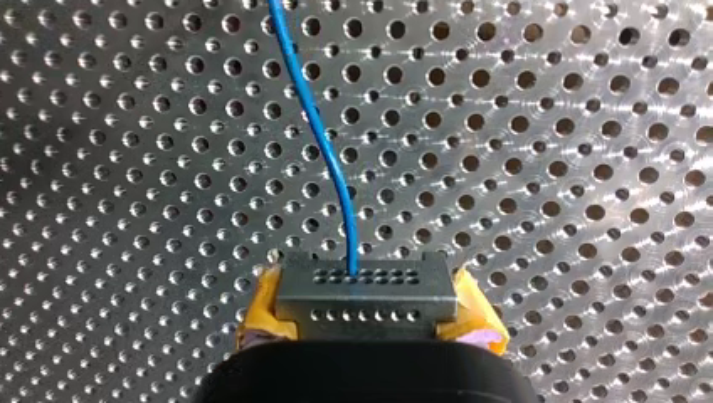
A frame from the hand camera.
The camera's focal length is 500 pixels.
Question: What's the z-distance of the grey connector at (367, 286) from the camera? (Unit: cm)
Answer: 12.0 cm

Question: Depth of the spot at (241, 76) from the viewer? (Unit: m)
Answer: 0.253 m

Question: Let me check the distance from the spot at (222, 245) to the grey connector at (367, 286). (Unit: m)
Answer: 0.184 m

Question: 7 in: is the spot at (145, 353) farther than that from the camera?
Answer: Yes

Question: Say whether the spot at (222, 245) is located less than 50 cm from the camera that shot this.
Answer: Yes

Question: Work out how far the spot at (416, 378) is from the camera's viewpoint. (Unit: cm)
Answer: 7.6 cm

